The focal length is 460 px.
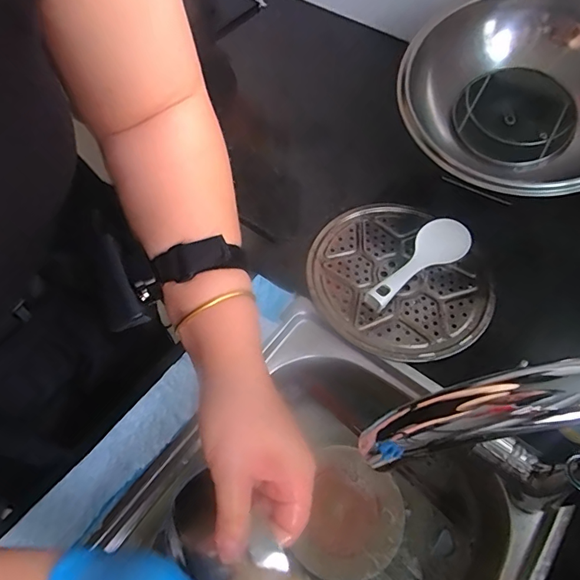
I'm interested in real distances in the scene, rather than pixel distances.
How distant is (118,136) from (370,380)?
0.423 m

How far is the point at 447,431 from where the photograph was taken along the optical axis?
0.677 feet

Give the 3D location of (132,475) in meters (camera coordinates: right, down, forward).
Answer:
(-0.168, 0.198, 0.485)

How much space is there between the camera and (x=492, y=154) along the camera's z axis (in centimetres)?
63.1

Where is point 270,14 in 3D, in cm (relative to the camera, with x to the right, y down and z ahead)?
(-4.1, -57.5, 95.1)

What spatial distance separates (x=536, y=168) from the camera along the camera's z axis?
622 millimetres

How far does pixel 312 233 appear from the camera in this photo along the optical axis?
2.151ft

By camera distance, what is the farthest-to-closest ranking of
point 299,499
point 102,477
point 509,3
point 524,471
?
point 509,3, point 102,477, point 524,471, point 299,499

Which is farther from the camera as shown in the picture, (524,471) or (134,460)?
(134,460)

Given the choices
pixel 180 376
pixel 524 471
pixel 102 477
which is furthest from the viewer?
pixel 180 376

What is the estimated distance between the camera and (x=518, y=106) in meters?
0.672

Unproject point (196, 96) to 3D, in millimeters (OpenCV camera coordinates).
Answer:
(-70, -145, 342)

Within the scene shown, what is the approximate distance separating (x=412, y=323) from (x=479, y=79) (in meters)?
0.376

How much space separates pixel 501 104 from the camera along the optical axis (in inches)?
26.71

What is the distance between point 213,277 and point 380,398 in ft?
1.161

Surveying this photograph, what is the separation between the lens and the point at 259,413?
0.306m

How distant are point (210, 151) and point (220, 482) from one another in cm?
23.5

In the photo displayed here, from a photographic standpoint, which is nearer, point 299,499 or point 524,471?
point 299,499

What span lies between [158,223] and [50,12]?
0.459ft

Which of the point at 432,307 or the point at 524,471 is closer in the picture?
the point at 524,471

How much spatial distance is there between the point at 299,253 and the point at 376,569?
1.300 feet

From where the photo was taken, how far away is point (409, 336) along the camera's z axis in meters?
0.562

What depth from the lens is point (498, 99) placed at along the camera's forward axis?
0.683 metres
